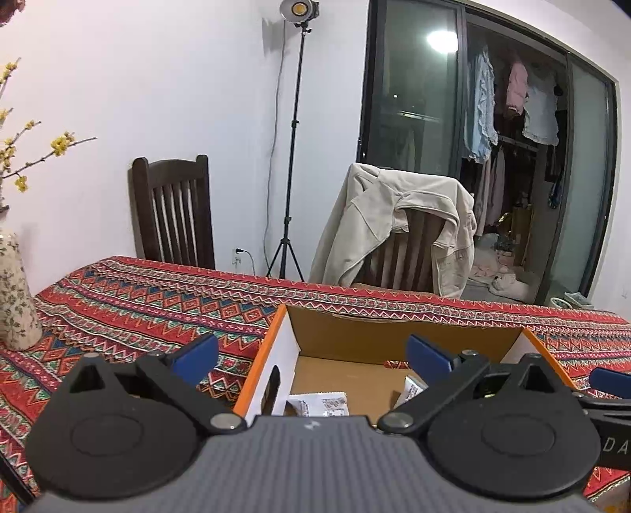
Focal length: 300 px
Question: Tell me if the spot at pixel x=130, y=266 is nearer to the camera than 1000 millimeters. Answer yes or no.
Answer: yes

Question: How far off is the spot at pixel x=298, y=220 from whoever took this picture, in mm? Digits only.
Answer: 1738

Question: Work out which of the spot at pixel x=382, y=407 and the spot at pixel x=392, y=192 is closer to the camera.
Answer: spot at pixel x=382, y=407

